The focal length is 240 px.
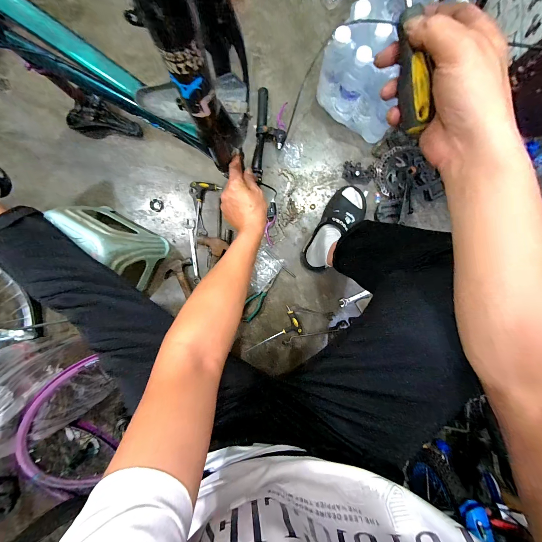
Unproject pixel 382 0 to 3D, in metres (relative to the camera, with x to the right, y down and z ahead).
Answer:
(0.235, -0.573, 0.503)

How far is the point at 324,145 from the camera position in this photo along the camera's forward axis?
74.3cm

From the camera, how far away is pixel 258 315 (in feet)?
2.584

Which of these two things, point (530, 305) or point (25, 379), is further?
point (25, 379)

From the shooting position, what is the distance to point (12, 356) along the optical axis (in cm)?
59.6

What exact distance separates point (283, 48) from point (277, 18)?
8.8 centimetres

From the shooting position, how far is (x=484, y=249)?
0.693 feet

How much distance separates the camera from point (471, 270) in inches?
8.73

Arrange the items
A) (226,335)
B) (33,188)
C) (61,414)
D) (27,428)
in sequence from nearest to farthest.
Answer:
(226,335) → (27,428) → (61,414) → (33,188)

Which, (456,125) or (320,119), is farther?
(320,119)

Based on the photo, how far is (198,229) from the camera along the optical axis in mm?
785

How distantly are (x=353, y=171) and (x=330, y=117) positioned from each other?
19.2 cm

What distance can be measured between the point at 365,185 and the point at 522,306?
24.35 inches

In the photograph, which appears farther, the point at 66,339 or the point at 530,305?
the point at 66,339

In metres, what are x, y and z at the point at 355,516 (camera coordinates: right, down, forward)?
(0.085, 0.247, 0.239)

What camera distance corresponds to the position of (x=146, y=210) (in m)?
0.802

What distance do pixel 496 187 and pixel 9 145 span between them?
126.9 cm

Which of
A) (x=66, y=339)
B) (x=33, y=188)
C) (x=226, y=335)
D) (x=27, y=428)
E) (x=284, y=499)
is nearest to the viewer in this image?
(x=284, y=499)

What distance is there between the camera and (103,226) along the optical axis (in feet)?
2.103

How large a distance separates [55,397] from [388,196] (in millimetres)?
1051

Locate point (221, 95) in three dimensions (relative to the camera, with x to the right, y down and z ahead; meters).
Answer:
(-0.082, -0.288, 0.390)

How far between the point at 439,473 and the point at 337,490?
0.620m

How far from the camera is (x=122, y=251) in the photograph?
2.003ft
